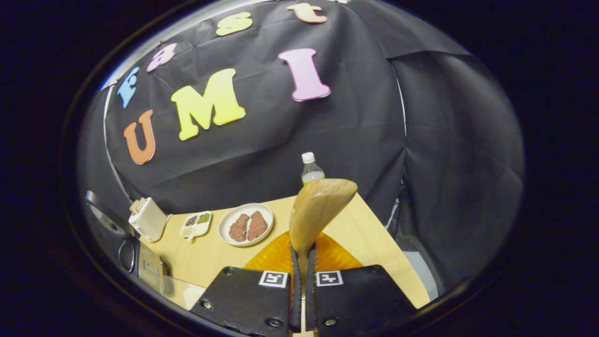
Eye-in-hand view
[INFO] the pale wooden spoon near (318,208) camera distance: 0.087 m
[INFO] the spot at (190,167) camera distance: 0.588 m
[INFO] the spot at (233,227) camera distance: 0.435 m
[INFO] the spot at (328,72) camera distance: 0.508 m
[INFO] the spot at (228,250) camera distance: 0.356 m
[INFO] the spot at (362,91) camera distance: 0.551 m
